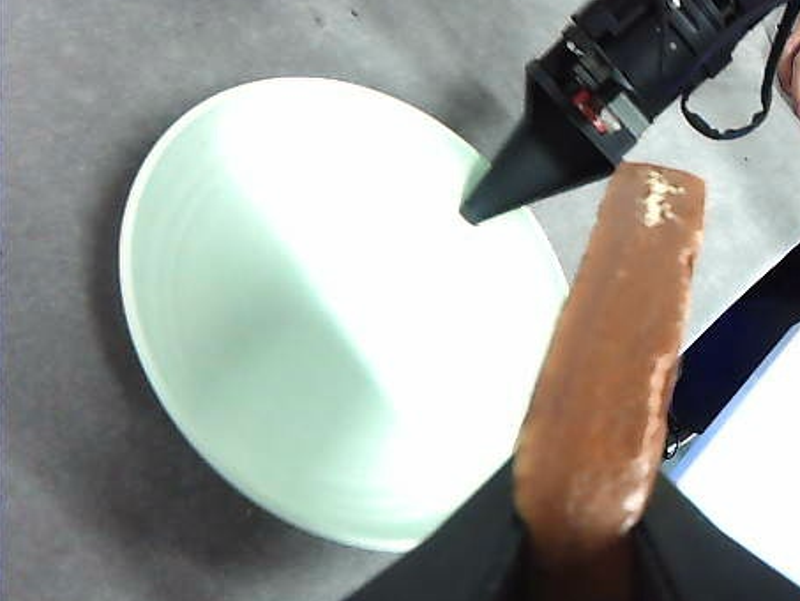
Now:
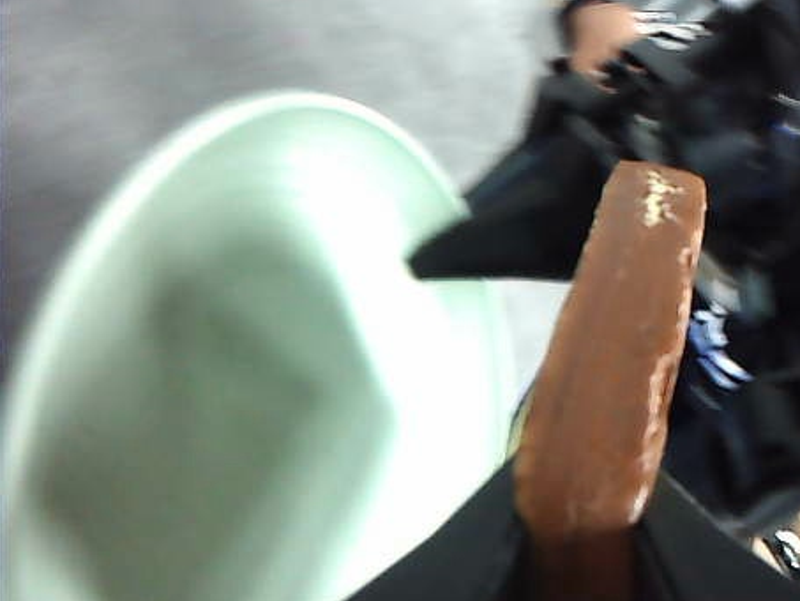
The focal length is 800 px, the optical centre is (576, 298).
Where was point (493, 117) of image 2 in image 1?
hidden
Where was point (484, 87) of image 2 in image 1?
hidden
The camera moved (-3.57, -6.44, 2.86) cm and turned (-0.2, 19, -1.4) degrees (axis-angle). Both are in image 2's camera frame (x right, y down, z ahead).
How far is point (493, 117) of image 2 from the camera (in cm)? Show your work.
Match in image 1: hidden, so can't triangulate
Depth by eye ≈ 64.2 cm
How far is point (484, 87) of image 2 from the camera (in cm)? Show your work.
Match in image 1: hidden, so can't triangulate
Depth by eye ≈ 65.6 cm
